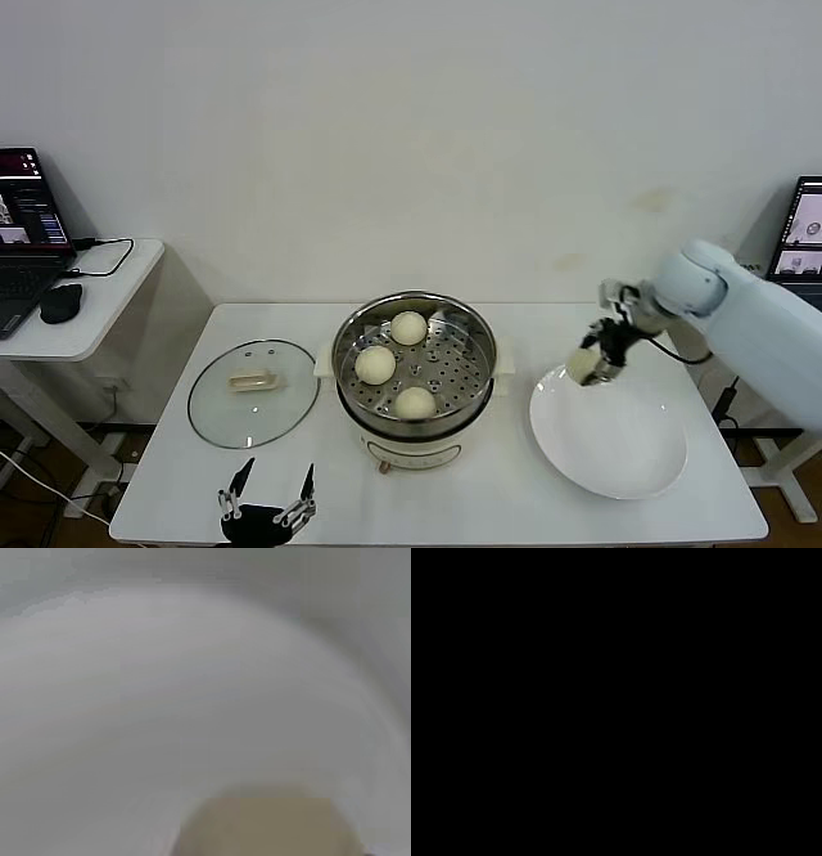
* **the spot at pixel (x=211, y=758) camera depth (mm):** 341
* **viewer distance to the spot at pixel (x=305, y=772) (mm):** 344
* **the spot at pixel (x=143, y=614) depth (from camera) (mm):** 334
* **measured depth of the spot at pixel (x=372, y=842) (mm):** 342
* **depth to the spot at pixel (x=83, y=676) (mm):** 332
